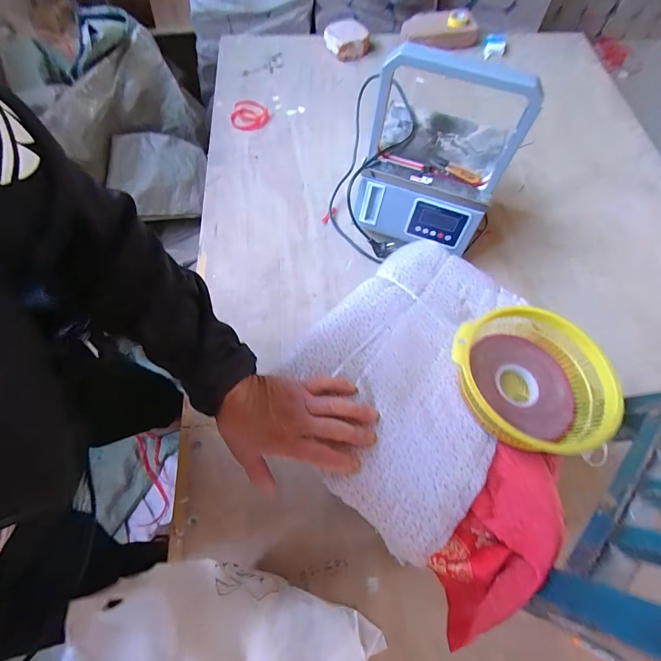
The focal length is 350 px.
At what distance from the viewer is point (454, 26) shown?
3.950 ft

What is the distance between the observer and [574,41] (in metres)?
1.24

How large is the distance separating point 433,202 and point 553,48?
103.9 centimetres

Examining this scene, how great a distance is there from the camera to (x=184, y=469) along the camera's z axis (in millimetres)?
608

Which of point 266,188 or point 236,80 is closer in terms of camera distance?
point 266,188

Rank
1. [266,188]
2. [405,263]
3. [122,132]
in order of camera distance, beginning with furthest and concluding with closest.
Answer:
[122,132] > [266,188] > [405,263]

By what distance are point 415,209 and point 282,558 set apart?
68.4 cm

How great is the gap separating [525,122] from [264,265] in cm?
55.5

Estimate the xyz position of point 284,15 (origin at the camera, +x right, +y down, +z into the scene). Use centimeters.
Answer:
(-17.2, -117.6, 132.1)

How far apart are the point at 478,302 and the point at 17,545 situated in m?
0.65

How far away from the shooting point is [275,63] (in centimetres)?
118.6

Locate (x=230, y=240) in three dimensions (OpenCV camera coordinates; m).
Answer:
(-0.234, -0.210, 0.828)

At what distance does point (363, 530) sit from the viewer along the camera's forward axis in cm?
56.8

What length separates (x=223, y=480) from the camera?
1.963 feet

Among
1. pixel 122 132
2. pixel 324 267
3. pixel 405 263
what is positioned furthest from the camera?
pixel 122 132

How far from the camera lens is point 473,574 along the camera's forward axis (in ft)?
1.05

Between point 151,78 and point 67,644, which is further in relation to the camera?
point 151,78

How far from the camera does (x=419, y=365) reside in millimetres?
407

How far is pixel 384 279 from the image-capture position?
18.20 inches

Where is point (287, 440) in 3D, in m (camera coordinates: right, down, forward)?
(-0.042, 0.108, 0.347)

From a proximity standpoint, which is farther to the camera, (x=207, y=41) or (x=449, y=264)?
(x=207, y=41)

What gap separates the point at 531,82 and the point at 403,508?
60.0 cm

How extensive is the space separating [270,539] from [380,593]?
0.19 metres
